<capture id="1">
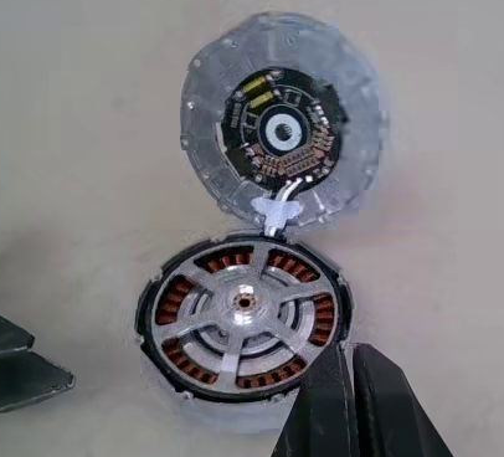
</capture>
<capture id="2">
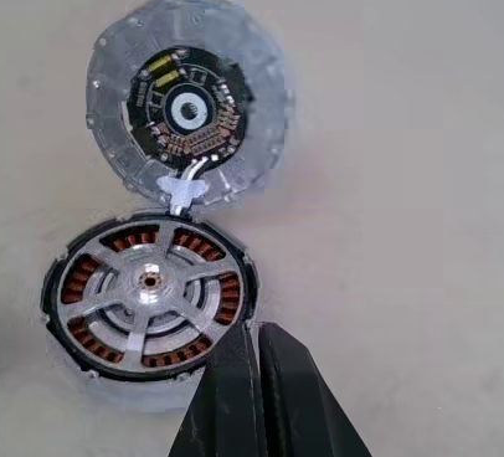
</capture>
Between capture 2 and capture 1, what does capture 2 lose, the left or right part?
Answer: left
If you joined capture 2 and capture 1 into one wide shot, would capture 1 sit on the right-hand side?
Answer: no
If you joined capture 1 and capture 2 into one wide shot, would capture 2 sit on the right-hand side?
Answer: yes
